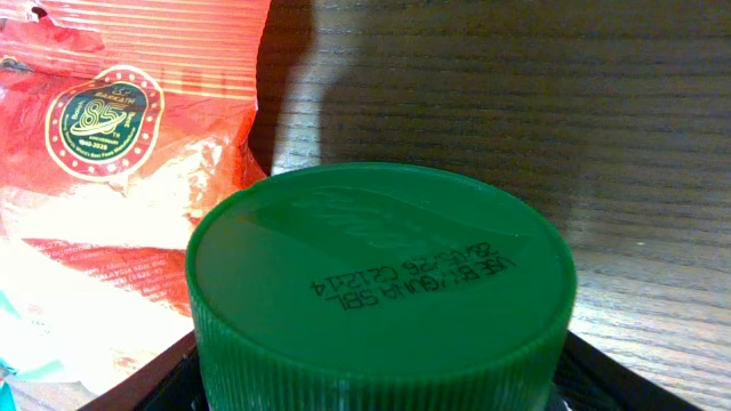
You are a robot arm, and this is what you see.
Calculate the distance from the green ribbed lid at (377, 274) to point (608, 370).
=> In the real scene, the green ribbed lid at (377, 274) and point (608, 370) are separated by 42 millimeters, point to point.
Estimate how far from the lens point (128, 85) is.
=> The z-distance from the camera to point (128, 85) is 83 millimeters.
What's the camera depth reading for point (608, 370)?
=> In camera coordinates, point (608, 370) has a depth of 61 millimeters.
Estimate depth: the green ribbed lid at (377, 274).
=> Relative to the camera, the green ribbed lid at (377, 274) sits at a depth of 62 millimeters.
Now find how far point (128, 85) is from point (506, 56).
=> The real-world distance between point (506, 56) and point (128, 85) is approximately 84 millimeters.
How far away does point (506, 56) sit from the point where this was shot?
=> The z-distance from the camera to point (506, 56) is 79 millimeters.
Please report the distance between the lens and point (705, 255).
=> Point (705, 255) has a depth from the camera of 85 millimeters.
